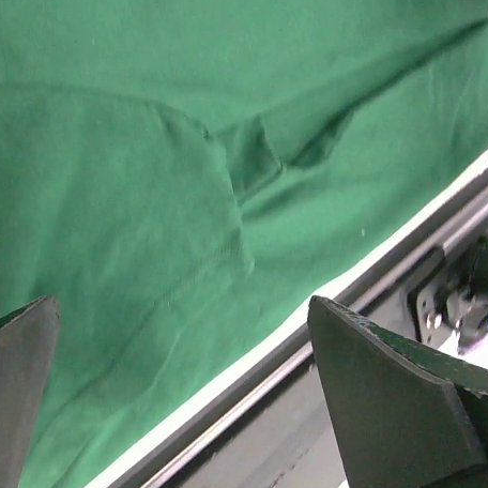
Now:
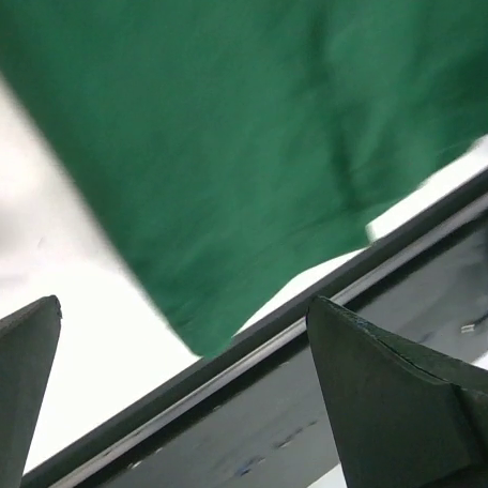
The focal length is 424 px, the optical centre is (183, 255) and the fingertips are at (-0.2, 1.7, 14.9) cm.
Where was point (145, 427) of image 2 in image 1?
[154, 479]
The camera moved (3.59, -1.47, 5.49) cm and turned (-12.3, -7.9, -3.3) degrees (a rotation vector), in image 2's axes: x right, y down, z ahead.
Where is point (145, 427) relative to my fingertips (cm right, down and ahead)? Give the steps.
In image 1: (154, 479)
Lens distortion: small
Corrected for the turn = (154, 479) rotated by (12.3, 7.9, 3.3) degrees = (203, 372)
Parallax in x = 203 - 145 = 58 px
Pixels from centre = 203 - 183 = 20 px
Depth = (focal length * move right - pixels from centre * move ahead) / parallax = (424 * 3.59 - 20 * 5.49) / 58 = (1522.16 - 109.8) / 58 = 1412.36 / 58 = 24.4 cm
Right of the camera = (x - centre x) * depth / focal length = (145 - 183) * 24.4 / 424 = -2.2 cm
Down from the camera = (y - centre y) * depth / focal length = (427 - 255) * 24.4 / 424 = 9.9 cm
From the fingertips = (right, down, depth) - fingertips = (-2.2, 9.9, 24.4) - (-0.2, 1.7, 14.9) = (-2.0, 8.2, 9.5) cm
Would the fingertips close on that exact spot? no
